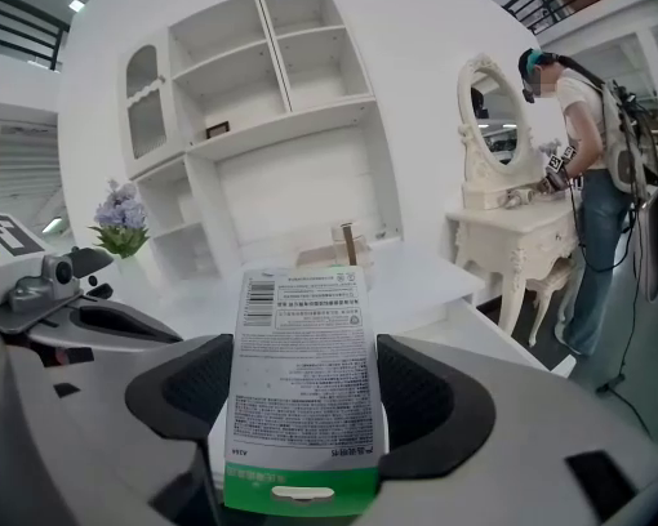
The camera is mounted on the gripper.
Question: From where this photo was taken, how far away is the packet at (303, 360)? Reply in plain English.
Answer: Maybe 83 millimetres.

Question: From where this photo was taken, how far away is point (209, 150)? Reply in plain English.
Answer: Maybe 579 millimetres.

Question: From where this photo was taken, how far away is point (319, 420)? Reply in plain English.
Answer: Maybe 74 millimetres.

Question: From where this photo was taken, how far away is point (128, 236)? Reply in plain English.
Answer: Maybe 337 millimetres.

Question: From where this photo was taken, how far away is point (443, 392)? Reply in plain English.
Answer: Maybe 49 millimetres.

